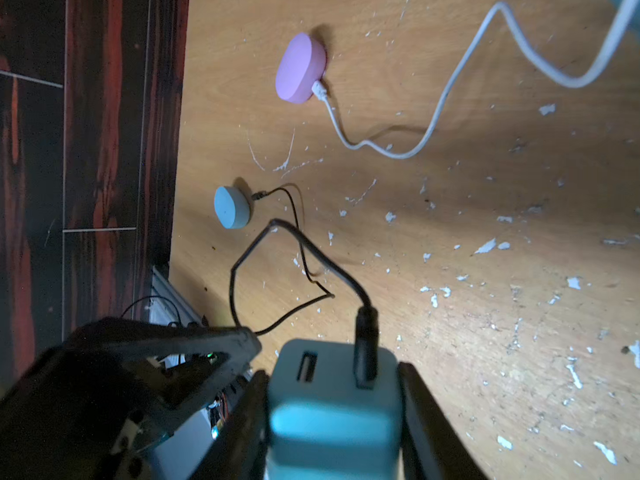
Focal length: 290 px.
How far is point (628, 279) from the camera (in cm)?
14.5
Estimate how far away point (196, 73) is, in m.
0.484
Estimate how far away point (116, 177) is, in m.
0.550
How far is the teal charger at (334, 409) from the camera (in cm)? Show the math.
Real size ≈ 3.3 cm
Edge pixels: (268, 409), (402, 411)
Apparent size = √((402 − 268)² + (411 − 409)²) = 134 px
Depth = focal length × real size / apparent size = 290 × 3.3 / 134 = 7.1 cm
